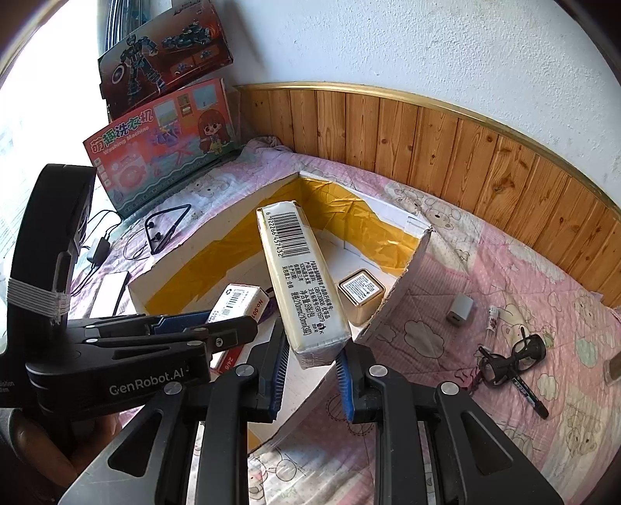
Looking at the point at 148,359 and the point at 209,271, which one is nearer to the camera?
the point at 148,359

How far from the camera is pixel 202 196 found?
55.6cm

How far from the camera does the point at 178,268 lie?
0.895 ft

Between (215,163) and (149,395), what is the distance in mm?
795

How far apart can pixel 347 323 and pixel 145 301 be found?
269mm

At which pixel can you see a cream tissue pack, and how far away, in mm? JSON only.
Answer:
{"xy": [298, 279], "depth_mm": 97}

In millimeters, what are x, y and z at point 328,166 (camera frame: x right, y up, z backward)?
(48, 255, -591)

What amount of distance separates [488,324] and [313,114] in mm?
633

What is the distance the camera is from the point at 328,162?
1.954 feet

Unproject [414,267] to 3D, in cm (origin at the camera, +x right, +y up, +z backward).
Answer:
(12.0, -0.4, -25.8)

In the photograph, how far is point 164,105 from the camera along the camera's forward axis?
0.489m

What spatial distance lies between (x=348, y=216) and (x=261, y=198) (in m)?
0.133

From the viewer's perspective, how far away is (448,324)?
296 millimetres

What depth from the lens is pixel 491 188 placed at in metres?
0.391

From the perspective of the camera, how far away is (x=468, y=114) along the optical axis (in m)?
0.328

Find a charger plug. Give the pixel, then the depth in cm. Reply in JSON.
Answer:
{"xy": [460, 307], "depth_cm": 29.4}

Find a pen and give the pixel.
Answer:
(532, 396)

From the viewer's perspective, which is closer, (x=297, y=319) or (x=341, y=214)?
(x=297, y=319)

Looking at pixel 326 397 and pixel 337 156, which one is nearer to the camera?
pixel 326 397

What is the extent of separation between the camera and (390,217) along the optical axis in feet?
0.972
